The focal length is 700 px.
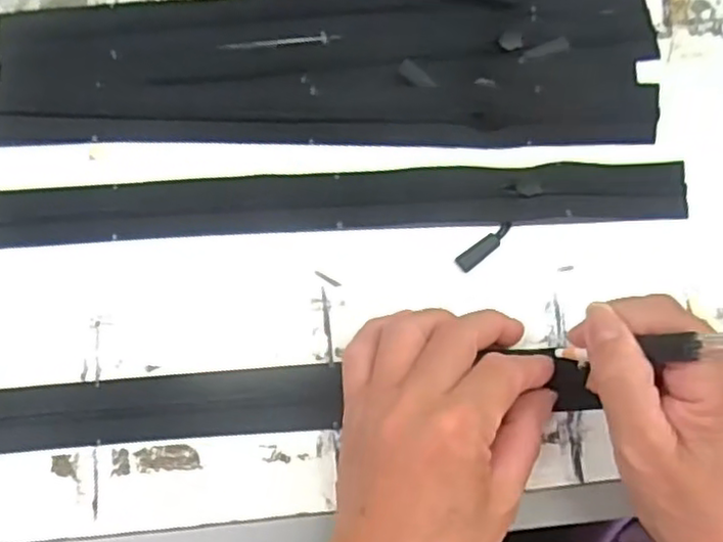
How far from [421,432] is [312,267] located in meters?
0.113

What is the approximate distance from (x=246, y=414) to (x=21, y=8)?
0.831 ft

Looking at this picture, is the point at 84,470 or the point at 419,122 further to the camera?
the point at 419,122

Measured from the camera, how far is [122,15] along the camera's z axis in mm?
381

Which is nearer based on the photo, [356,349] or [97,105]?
[356,349]

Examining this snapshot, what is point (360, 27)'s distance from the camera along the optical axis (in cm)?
38.2

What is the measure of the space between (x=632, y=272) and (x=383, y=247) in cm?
12.5

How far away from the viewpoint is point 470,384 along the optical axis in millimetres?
294

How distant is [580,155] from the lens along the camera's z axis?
367 mm

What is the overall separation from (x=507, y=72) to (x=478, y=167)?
0.174 feet

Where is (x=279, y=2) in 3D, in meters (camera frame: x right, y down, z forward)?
(-0.045, -0.149, 0.387)

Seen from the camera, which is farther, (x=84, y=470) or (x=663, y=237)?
(x=663, y=237)

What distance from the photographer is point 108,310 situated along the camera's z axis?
34.5 cm

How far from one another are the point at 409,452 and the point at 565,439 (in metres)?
0.102

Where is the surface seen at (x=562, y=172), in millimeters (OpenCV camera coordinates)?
(103, -50, 364)

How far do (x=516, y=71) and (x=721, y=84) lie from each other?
4.40 inches

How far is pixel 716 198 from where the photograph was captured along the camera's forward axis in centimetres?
36.8

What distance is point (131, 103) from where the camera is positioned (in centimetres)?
36.5

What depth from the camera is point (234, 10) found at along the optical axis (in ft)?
1.262

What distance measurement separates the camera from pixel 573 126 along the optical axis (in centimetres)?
36.6

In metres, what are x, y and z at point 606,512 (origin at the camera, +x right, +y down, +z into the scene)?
(0.116, 0.115, 0.340)
